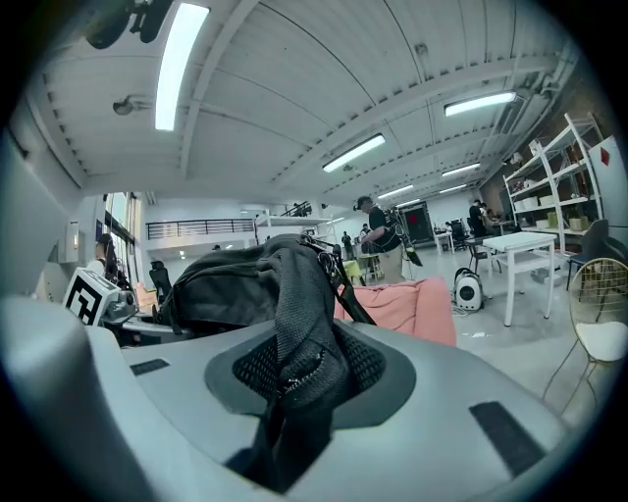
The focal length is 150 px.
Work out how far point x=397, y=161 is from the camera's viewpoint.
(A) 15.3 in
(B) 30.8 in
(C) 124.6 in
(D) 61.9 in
C
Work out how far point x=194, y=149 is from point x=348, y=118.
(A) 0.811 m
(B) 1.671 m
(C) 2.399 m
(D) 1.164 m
C
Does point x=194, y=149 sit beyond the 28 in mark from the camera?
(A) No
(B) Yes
B
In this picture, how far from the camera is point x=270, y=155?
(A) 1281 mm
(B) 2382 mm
B
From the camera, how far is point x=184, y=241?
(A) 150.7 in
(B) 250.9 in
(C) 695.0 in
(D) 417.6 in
B
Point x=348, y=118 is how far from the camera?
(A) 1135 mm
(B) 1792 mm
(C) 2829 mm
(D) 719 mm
B
